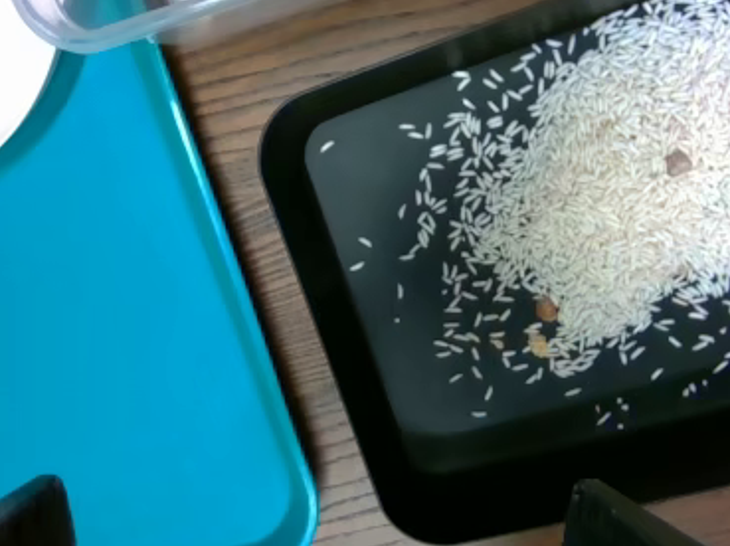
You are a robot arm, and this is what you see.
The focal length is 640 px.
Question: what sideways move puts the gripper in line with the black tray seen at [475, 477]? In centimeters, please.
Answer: Should be 7.2 cm to the right.

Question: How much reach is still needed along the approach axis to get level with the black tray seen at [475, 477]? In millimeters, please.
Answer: It's 154 mm.

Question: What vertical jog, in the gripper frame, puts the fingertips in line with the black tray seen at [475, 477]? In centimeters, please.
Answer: Move the gripper 13.1 cm down.

